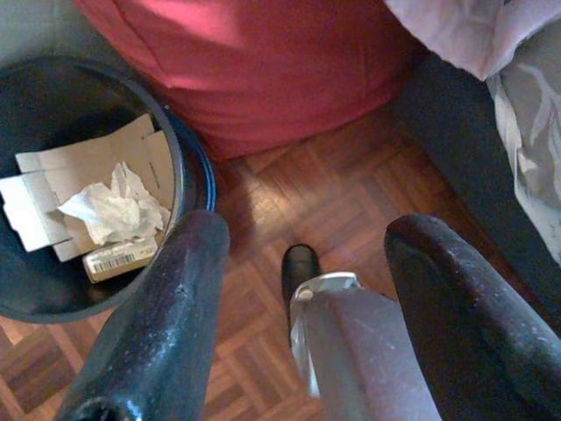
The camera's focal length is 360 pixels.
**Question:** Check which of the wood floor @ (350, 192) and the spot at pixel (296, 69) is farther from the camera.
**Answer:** The wood floor @ (350, 192).

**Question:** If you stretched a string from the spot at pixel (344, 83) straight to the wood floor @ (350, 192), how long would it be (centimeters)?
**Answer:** 21.1 cm.

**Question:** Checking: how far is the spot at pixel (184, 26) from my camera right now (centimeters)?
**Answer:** 30.1 cm.

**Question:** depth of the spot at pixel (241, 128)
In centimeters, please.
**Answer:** 51.3 cm.

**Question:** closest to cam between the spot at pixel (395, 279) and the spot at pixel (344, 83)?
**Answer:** The spot at pixel (395, 279).

